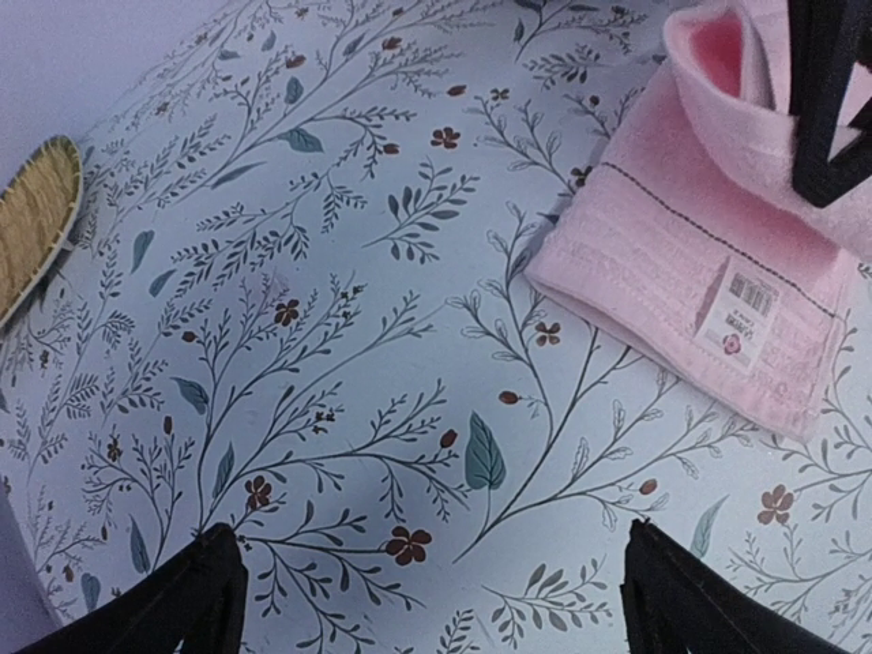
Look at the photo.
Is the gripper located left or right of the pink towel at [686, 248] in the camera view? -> Left
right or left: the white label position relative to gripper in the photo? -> Right
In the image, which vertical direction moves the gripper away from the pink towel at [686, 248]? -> Down
